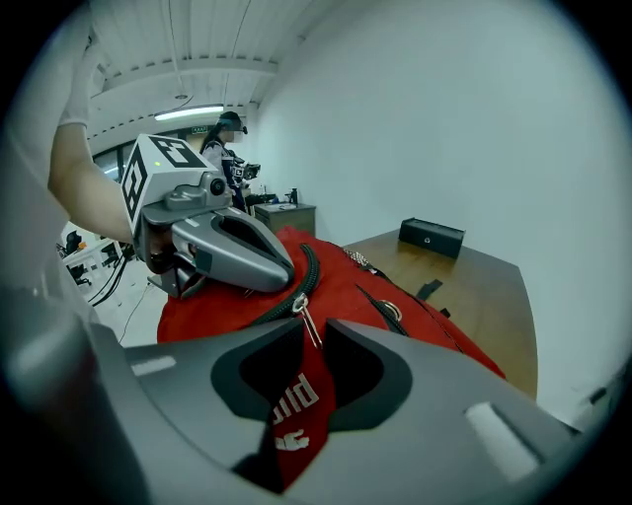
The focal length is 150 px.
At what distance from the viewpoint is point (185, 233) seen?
0.288 feet

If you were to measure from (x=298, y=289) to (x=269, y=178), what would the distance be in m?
2.584

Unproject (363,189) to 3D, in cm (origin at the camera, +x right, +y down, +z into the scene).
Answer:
(29.9, -38.8, 90.8)

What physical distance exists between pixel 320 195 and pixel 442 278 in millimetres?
1184

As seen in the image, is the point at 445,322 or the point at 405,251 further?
the point at 405,251

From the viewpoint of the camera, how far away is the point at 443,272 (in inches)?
13.43

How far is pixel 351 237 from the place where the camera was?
1.125m

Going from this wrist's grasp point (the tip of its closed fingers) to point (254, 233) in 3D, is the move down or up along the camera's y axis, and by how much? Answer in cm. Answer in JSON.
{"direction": "up", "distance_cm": 6.9}

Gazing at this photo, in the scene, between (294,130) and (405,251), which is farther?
(294,130)

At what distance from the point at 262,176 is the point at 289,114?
135.6cm

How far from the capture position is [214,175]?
0.122 meters

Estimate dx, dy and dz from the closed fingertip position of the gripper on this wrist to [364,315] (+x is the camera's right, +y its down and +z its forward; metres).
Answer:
(0.044, -0.001, 0.004)

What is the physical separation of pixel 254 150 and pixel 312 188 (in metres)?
2.303

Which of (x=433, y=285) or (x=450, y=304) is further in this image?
(x=433, y=285)

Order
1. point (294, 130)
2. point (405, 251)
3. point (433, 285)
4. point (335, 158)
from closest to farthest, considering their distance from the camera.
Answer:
point (433, 285)
point (405, 251)
point (335, 158)
point (294, 130)

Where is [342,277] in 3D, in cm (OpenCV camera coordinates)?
(2.6, 3.0, 15.5)

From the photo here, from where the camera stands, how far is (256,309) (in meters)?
0.122

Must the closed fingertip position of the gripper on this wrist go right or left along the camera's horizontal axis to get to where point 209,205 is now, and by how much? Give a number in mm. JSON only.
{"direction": "left", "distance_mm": 101}

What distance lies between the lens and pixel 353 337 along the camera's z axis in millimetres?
76

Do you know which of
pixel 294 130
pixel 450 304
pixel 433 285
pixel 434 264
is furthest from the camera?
pixel 294 130

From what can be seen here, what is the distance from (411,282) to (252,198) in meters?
2.285

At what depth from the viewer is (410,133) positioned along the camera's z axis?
556mm

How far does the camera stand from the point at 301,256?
164 mm

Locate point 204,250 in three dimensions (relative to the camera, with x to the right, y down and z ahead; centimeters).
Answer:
(-8.1, 0.0, 9.2)

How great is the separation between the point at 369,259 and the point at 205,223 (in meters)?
0.418

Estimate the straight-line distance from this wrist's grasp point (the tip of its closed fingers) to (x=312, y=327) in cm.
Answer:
1.4

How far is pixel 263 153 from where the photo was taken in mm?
2287
